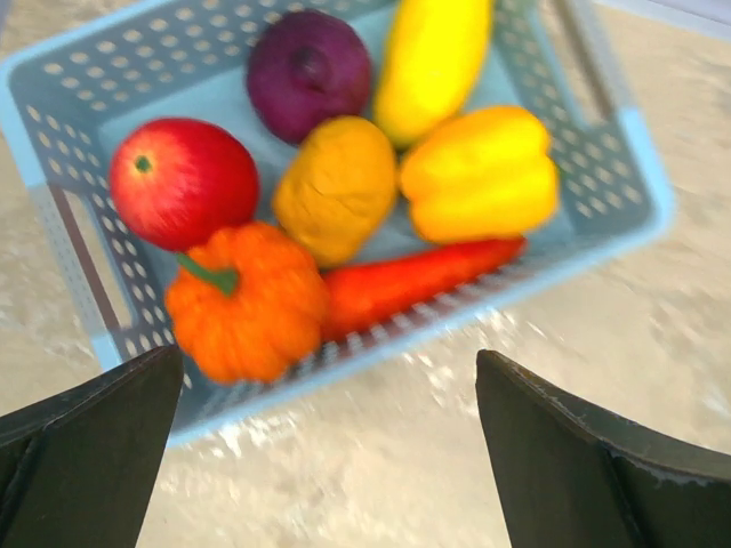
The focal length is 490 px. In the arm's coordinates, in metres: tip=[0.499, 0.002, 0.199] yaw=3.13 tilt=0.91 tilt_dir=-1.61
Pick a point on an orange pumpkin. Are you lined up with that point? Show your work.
Orange pumpkin: at (246, 291)
Where the gripper would land if lowered vertically: (330, 334)
Gap right in the image ≈ -0.041 m
Gap up in the image ≈ 0.024 m
Image right, in the arm's axes = (cos(yaw), sin(yaw)) = (cos(3.13), sin(3.13)) = (-1.000, 0.012)
Image up, in the arm's axes = (-sin(yaw), cos(yaw)) = (-0.012, -1.000)
Move = gap right × image right + gap up × image up = -0.041 × (-1.000, 0.012) + 0.024 × (-0.012, -1.000) = (0.041, -0.024) m
Target = tip + move = (0.499, 0.002) + (0.041, -0.024) = (0.540, -0.022) m
Distance to move = √(0.041² + (-0.024)²) = 0.048 m
Lined up (within 0.02 m)? 0.048 ≥ 0.02, so no
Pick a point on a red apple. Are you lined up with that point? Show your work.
Red apple: at (185, 185)
Where the gripper would land if lowered vertically: (330, 334)
Gap right in the image ≈ -0.074 m
Gap up in the image ≈ 0.077 m
Image right, in the arm's axes = (cos(yaw), sin(yaw)) = (cos(3.13), sin(3.13)) = (-1.000, 0.012)
Image up, in the arm's axes = (-sin(yaw), cos(yaw)) = (-0.012, -1.000)
Move = gap right × image right + gap up × image up = -0.074 × (-1.000, 0.012) + 0.077 × (-0.012, -1.000) = (0.073, -0.078) m
Target = tip + move = (0.499, 0.002) + (0.073, -0.078) = (0.572, -0.076) m
Distance to move = √(0.073² + (-0.078)²) = 0.107 m
Lined up (within 0.02 m)? 0.107 ≥ 0.02, so no
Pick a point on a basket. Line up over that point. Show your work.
Basket: at (147, 63)
Where the gripper would land if lowered vertically: (330, 334)
Gap right in the image ≈ -0.107 m
Gap up in the image ≈ 0.157 m
Image right, in the arm's axes = (cos(yaw), sin(yaw)) = (cos(3.13), sin(3.13)) = (-1.000, 0.012)
Image up, in the arm's axes = (-sin(yaw), cos(yaw)) = (-0.012, -1.000)
Move = gap right × image right + gap up × image up = -0.107 × (-1.000, 0.012) + 0.157 × (-0.012, -1.000) = (0.105, -0.158) m
Target = tip + move = (0.499, 0.002) + (0.105, -0.158) = (0.604, -0.156) m
Distance to move = √(0.105² + (-0.158)²) = 0.190 m
Already lined up (within 0.02 m)? 0.190 ≥ 0.02, so no
